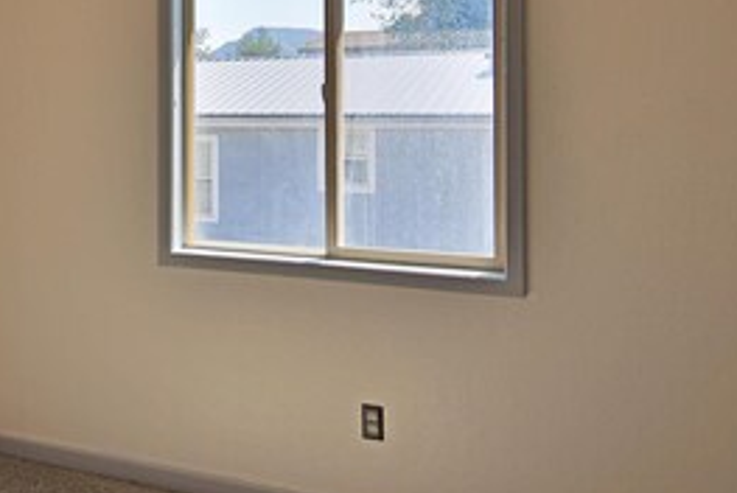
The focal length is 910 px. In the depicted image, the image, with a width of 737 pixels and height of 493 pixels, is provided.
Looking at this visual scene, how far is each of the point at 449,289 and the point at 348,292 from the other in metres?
0.34

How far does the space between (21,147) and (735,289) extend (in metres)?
2.52

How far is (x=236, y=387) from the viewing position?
3.37 m

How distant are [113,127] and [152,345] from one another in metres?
0.85

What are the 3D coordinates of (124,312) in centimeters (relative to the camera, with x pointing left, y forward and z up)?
(94, 345, -26)

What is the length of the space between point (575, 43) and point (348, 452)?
5.05 ft

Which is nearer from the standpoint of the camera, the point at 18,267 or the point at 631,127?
the point at 631,127

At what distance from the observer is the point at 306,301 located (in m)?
3.25

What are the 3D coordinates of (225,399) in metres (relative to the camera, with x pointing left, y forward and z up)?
(0.53, 3.38, -0.55)

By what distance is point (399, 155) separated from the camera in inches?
125

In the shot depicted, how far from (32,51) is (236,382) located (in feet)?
4.98

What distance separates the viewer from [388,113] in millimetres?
3168

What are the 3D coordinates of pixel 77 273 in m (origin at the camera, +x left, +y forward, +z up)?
(1.15, 3.49, -0.11)

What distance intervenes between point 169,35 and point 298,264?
38.2 inches

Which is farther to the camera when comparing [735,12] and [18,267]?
[18,267]

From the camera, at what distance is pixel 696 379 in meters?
2.94

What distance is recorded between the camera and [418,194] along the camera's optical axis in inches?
125

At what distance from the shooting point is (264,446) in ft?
11.0

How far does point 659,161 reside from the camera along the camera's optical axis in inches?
113

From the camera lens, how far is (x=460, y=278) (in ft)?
10.0

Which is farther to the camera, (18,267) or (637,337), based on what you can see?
(18,267)
